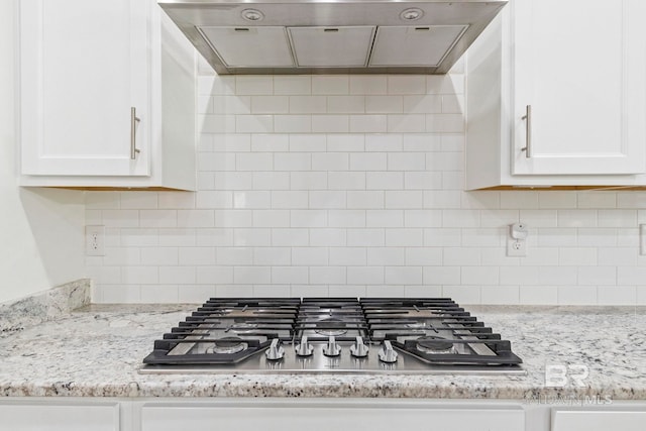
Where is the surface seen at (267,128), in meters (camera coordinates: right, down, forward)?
(-0.23, -0.37, 1.73)

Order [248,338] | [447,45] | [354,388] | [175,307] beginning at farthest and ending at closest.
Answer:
1. [175,307]
2. [447,45]
3. [248,338]
4. [354,388]

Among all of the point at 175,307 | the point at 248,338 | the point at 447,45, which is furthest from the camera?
the point at 175,307

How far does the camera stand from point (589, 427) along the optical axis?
96cm

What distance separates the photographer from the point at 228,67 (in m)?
1.62

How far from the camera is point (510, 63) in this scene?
1354 mm

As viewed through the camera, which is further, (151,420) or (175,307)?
(175,307)

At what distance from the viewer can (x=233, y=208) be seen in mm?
1735

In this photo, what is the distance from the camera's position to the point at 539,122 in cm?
135

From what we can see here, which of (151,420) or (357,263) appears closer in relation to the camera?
(151,420)

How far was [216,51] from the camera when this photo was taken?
146 centimetres

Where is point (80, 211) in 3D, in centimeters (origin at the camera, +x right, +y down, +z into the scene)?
(-101, -2, 171)

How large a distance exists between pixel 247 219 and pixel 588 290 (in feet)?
4.78

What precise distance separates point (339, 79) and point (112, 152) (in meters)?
0.92

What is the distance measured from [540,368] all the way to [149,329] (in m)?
1.18

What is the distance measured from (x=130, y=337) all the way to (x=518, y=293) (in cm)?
149

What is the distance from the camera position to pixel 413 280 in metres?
1.73

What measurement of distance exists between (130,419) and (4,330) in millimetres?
674

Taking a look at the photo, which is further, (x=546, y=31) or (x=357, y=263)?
(x=357, y=263)

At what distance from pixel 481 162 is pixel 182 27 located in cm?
113

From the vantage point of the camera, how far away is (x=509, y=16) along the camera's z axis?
4.44 feet

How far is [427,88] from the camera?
172cm

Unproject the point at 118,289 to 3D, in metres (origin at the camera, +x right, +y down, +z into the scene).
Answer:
(-0.86, 0.31, 1.73)
